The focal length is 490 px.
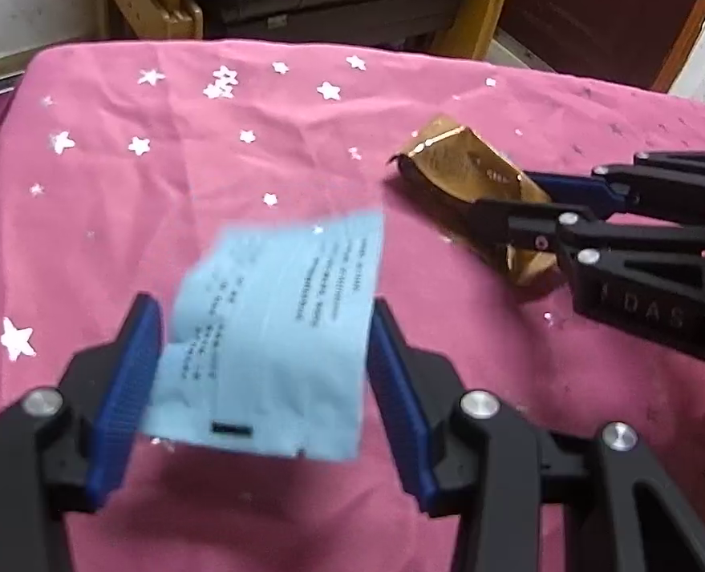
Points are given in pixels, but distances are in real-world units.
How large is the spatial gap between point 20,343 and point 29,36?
58.33 inches

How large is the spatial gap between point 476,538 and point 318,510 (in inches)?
3.49

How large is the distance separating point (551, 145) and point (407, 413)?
0.751 ft

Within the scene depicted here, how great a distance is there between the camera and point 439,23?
1304 mm

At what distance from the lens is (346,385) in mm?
104

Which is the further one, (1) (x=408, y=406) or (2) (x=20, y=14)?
(2) (x=20, y=14)

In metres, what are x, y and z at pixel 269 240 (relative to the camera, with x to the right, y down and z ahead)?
(-0.021, -0.012, 0.126)

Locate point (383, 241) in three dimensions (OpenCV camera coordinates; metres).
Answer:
(0.012, -0.017, 0.196)

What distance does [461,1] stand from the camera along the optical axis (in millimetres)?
1293

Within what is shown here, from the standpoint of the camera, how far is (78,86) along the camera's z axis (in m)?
0.202

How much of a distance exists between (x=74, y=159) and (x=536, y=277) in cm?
20.3

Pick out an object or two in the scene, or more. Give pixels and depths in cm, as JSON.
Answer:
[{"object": "gold wrapper", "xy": [454, 162], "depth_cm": 20.6}, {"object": "light blue printed wrapper", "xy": [300, 266], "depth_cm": 11.7}, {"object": "pink star cloth", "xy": [172, 136], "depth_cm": 19.9}]

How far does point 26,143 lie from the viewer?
176 mm

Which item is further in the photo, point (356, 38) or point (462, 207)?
point (356, 38)

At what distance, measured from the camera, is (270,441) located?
0.104 metres

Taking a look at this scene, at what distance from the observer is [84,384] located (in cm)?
7.9

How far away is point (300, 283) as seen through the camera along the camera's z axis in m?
0.114

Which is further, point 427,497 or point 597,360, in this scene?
point 597,360
